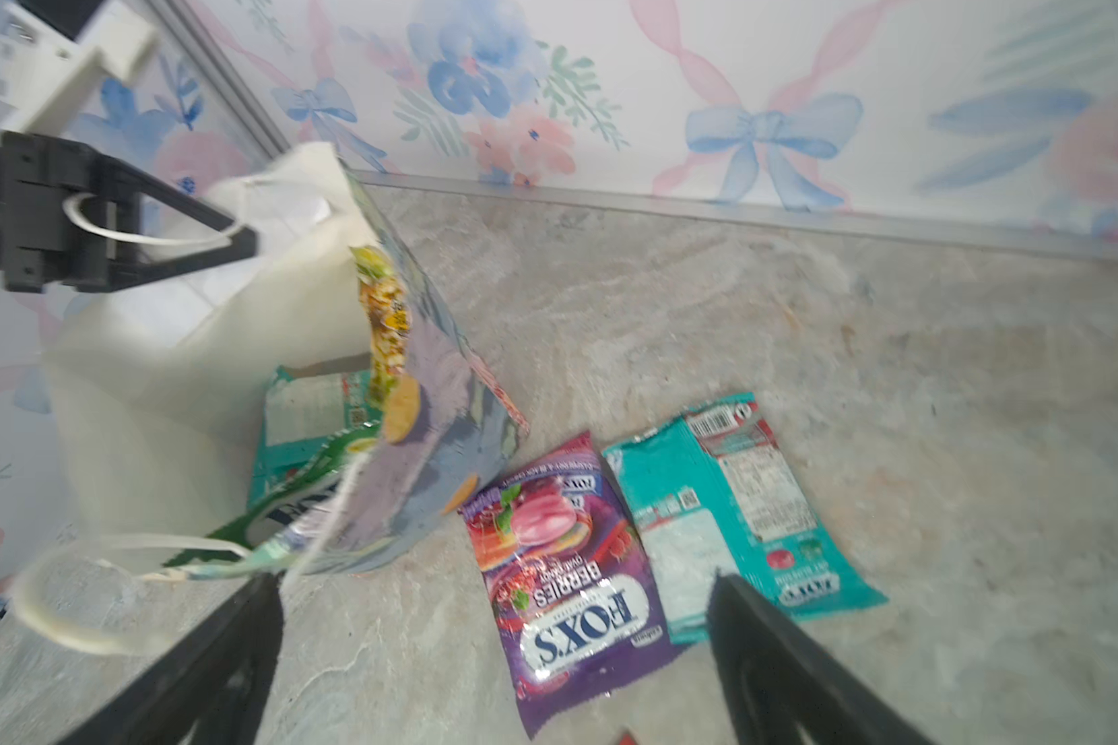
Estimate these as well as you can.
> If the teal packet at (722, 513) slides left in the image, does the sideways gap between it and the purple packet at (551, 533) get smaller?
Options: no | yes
yes
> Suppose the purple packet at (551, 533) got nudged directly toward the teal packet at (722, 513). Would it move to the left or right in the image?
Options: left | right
right
